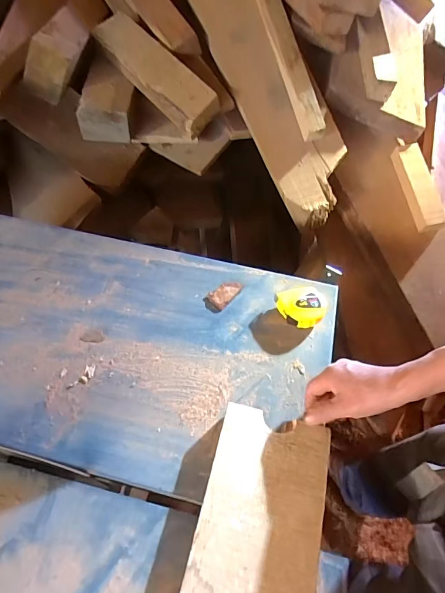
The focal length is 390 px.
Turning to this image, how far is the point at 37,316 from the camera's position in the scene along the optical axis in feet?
2.206

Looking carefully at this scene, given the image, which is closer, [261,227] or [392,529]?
[392,529]

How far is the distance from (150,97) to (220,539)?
0.978 metres

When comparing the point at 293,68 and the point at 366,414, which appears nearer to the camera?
the point at 366,414

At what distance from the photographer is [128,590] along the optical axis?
0.463m

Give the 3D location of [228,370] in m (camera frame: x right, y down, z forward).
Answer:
(0.009, 0.117, 0.616)

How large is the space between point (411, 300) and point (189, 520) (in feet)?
2.094

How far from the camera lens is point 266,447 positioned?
0.510 m

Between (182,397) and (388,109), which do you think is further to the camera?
(388,109)

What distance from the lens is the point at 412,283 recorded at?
0.859 m

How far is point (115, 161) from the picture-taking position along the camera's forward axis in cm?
113.4

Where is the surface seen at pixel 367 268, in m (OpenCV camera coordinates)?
(0.336, -0.065, 0.905)

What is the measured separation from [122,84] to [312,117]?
0.519 meters

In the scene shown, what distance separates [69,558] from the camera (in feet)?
1.579

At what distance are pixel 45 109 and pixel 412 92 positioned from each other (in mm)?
940

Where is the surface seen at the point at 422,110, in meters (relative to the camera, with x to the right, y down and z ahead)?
(0.485, -0.452, 0.949)

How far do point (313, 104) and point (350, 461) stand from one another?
3.121 feet

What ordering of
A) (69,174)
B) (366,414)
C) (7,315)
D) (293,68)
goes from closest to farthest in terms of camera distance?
(366,414) < (7,315) < (293,68) < (69,174)

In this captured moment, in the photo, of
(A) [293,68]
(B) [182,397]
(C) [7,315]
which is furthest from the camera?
(A) [293,68]

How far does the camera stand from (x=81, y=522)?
502mm

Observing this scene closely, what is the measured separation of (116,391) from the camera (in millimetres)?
600

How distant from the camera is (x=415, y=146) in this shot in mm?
938

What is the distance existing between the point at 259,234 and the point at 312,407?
1007mm
